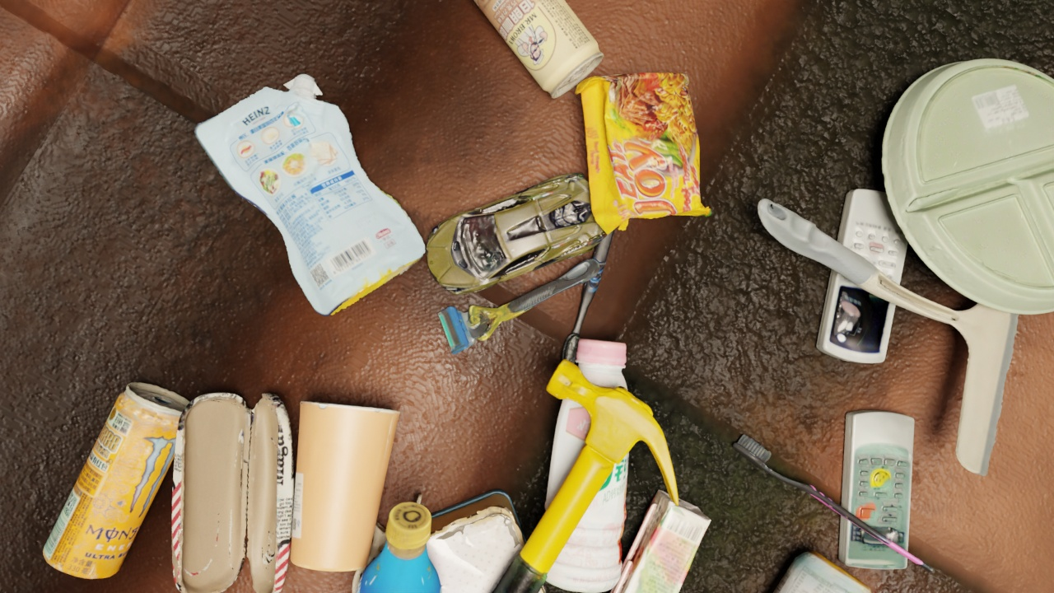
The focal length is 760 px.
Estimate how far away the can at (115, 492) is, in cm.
60.0
